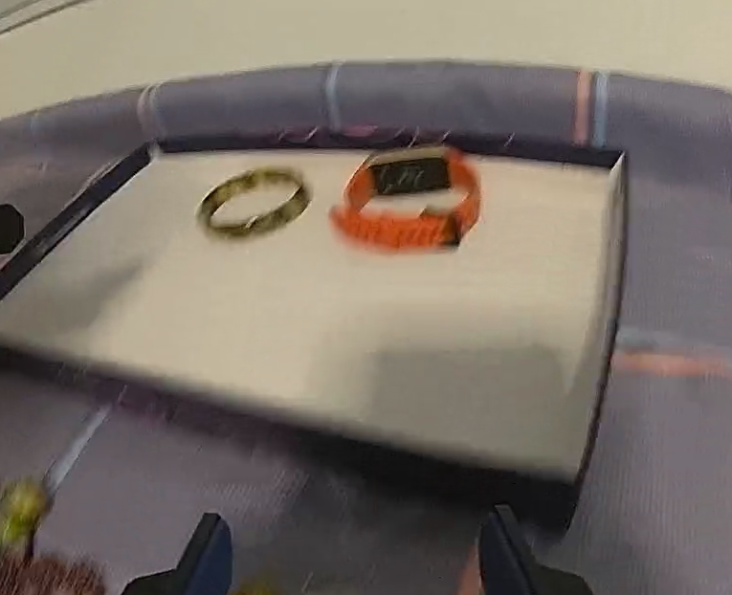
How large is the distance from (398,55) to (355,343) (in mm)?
230

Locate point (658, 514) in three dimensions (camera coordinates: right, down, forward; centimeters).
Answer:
(8.8, 6.2, 15.0)

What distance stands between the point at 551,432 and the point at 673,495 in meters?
0.045

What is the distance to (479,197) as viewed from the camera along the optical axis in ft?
0.897

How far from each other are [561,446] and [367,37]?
0.984ft

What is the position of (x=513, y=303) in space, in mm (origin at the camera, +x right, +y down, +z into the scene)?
(59, 2, 230)

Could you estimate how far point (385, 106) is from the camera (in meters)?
0.369

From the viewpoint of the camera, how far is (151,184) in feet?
1.199

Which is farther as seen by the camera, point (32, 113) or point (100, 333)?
point (32, 113)

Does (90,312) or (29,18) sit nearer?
(90,312)

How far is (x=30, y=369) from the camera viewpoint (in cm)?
23.1

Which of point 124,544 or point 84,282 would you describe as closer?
point 124,544

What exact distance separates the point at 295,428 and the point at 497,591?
87 millimetres

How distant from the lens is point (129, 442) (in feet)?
0.678

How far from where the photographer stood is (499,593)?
0.094 meters

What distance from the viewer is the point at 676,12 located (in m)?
0.277

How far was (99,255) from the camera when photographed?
316 millimetres
